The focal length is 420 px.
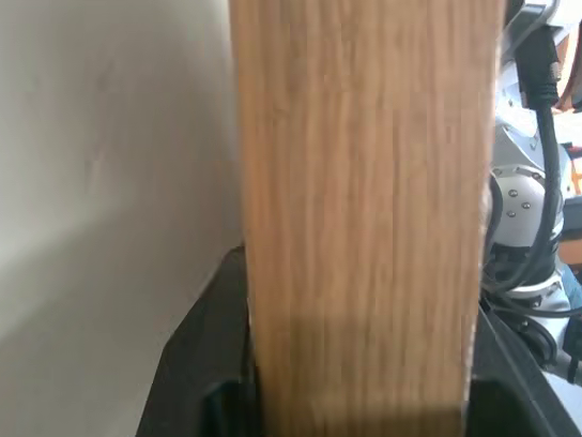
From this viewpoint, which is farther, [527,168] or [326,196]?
[527,168]

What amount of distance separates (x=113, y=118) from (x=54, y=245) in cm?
4.0

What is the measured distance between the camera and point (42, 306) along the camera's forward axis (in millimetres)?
94

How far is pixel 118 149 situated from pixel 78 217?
0.077 feet

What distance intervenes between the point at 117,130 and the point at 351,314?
9.2 centimetres

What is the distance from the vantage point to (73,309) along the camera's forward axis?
0.326ft

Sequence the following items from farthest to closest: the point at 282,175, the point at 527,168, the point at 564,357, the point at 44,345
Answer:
the point at 564,357, the point at 527,168, the point at 44,345, the point at 282,175

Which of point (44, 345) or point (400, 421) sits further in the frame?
point (44, 345)

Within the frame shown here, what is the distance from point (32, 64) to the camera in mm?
98

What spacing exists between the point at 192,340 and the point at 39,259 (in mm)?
53

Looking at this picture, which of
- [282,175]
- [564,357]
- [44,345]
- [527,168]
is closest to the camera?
[282,175]

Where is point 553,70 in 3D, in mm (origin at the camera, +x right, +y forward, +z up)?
(102, 162, 58)

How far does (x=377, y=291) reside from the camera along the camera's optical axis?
0.178ft

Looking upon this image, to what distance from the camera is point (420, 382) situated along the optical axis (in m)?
0.056

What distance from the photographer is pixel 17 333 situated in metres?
0.089

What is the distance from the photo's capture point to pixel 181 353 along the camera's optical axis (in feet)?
0.201

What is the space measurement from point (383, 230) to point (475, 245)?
12 millimetres

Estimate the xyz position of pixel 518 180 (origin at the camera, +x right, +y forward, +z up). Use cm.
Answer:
(13.2, 24.5, 2.2)

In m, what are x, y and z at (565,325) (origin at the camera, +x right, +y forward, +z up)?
(0.215, 0.329, -0.084)

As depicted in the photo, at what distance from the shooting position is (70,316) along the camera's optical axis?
98 mm

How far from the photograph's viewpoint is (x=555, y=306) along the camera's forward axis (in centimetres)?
31.3

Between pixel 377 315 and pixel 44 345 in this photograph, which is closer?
pixel 377 315
